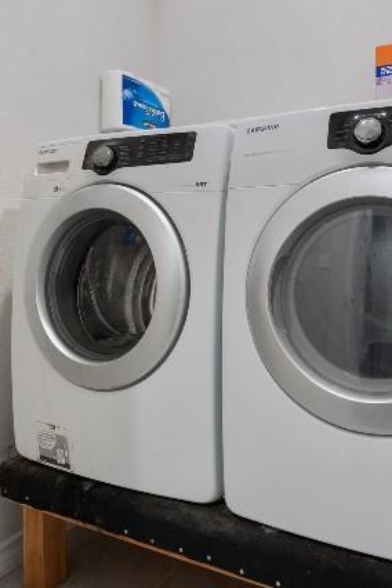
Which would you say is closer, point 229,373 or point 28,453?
point 229,373

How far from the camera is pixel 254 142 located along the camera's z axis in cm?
105

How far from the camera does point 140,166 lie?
3.92 feet

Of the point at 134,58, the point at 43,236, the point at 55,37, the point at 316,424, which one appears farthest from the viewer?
the point at 134,58

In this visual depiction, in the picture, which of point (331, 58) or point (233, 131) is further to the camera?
point (331, 58)

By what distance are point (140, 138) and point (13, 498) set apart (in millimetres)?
951

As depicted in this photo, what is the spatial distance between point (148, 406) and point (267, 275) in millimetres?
407

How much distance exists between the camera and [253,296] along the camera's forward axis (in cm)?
102

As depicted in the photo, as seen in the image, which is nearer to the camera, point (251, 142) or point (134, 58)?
point (251, 142)

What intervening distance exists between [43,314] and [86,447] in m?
0.34

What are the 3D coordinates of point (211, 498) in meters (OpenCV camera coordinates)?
(0.04, 0.43, 1.14)

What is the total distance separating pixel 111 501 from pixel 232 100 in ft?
4.68

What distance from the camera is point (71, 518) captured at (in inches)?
51.1

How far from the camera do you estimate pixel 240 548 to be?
106cm

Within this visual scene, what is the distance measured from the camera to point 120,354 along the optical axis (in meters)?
1.28

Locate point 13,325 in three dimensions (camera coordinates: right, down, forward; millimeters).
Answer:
(-462, 71, 1381)

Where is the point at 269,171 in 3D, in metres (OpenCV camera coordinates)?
(0.15, -0.25, 1.02)

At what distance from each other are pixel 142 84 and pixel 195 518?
127 centimetres

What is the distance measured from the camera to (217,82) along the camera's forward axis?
1934mm

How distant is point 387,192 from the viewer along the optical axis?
2.87ft

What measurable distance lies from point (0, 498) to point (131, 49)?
5.24 ft

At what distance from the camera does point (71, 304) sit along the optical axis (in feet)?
4.55

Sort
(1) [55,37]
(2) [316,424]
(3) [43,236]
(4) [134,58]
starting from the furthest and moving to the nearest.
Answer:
(4) [134,58], (1) [55,37], (3) [43,236], (2) [316,424]
